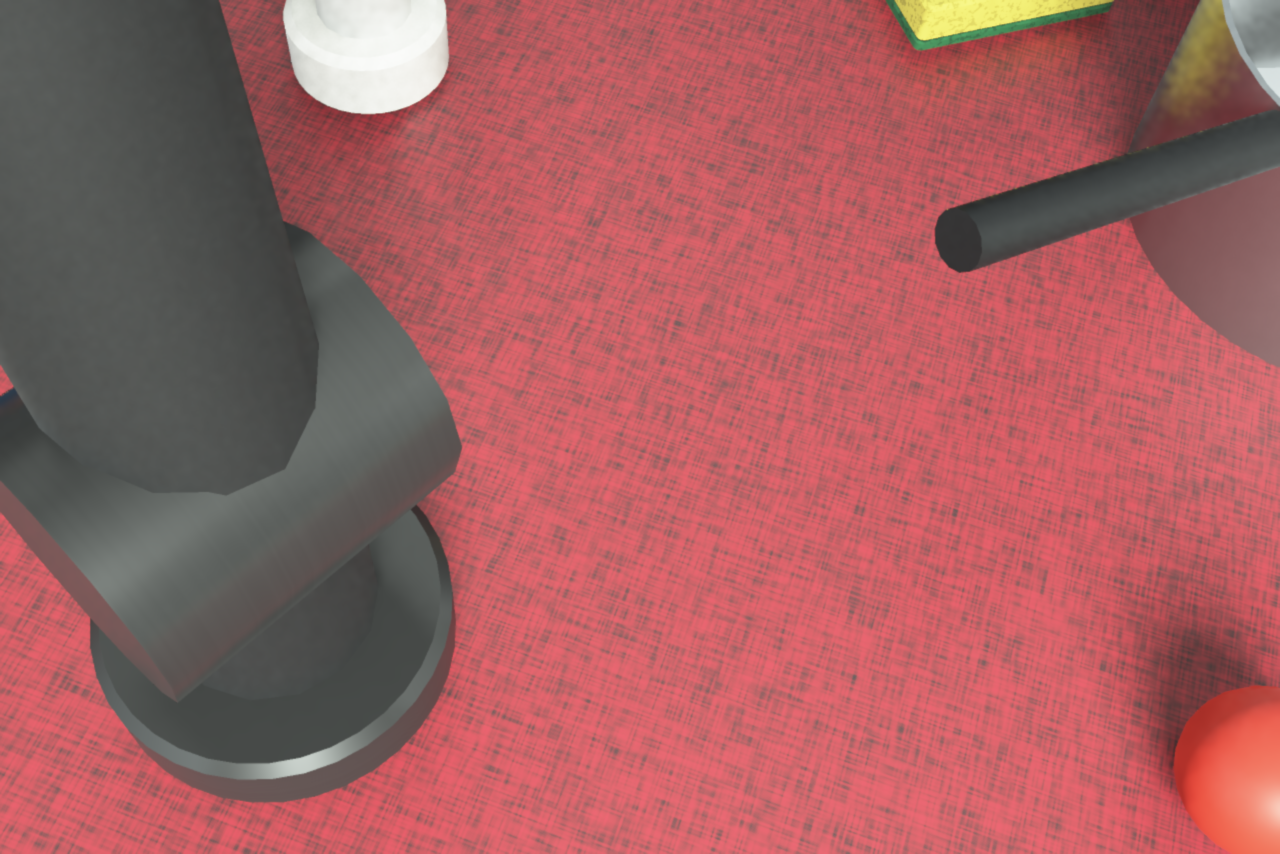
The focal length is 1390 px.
How far are the spot at 90,135 and the spot at 371,760 from each other? Answer in mm.
Answer: Roughly 281 mm.
camera to the spot at 337,413 longer than camera to the spot at 798,607? Reply YES or NO.
Answer: NO.
What's the distance from my viewpoint to the spot at 218,3? Answer in mm.
Answer: Roughly 274 mm.
I wonder if the spot at 137,178 is further away from the camera than the spot at 371,760. Reply YES or NO.
Answer: NO.
